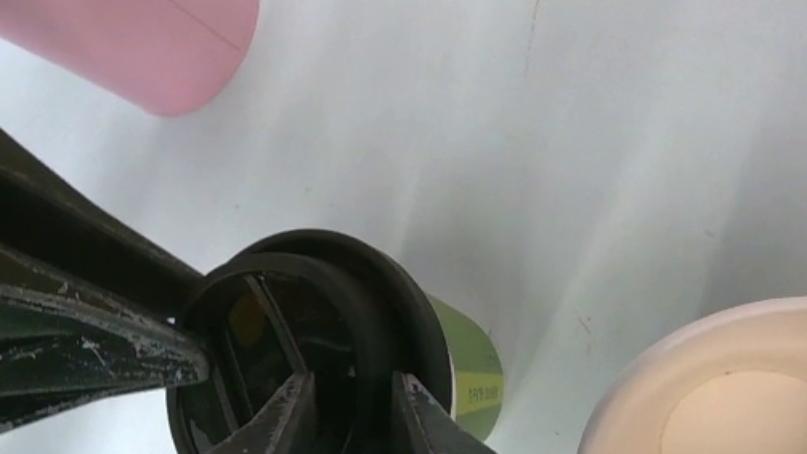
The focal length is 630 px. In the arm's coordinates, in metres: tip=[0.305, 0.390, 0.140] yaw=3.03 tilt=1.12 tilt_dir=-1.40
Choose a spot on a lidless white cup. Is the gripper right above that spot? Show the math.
Lidless white cup: pixel (740, 409)
Where the gripper would land: (355, 389)
Offset right in the image ≈ 0.082 m
Offset up in the image ≈ -0.004 m
Image right, in the arm's axes = (cos(yaw), sin(yaw)) = (cos(3.03), sin(3.03)) = (-0.994, 0.111)
Image up, in the arm's axes = (-sin(yaw), cos(yaw)) = (-0.111, -0.994)
Move = offset right * image right + offset up * image up = 0.082 * (-0.994, 0.111) + (-0.004) * (-0.111, -0.994) = (-0.081, 0.013) m
Goal = tip + move = (0.305, 0.390) + (-0.081, 0.013) = (0.224, 0.403) m
Length of the move = sqrt((-0.081)^2 + 0.013^2) = 0.082 m
Lined up (within 0.02 m)? 0.082 >= 0.02, so no
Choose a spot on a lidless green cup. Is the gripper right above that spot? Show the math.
Lidless green cup: pixel (486, 385)
Where the gripper would land: (355, 389)
Offset right in the image ≈ 0.002 m
Offset up in the image ≈ 0.005 m
Image right, in the arm's axes = (cos(yaw), sin(yaw)) = (cos(3.03), sin(3.03)) = (-0.994, 0.111)
Image up, in the arm's axes = (-sin(yaw), cos(yaw)) = (-0.111, -0.994)
Move = offset right * image right + offset up * image up = 0.002 * (-0.994, 0.111) + 0.005 * (-0.111, -0.994) = (-0.003, -0.005) m
Goal = tip + move = (0.305, 0.390) + (-0.003, -0.005) = (0.302, 0.385) m
Length of the move = sqrt((-0.003)^2 + (-0.005)^2) = 0.006 m
Lined up (within 0.02 m)? 0.006 < 0.02, so yes
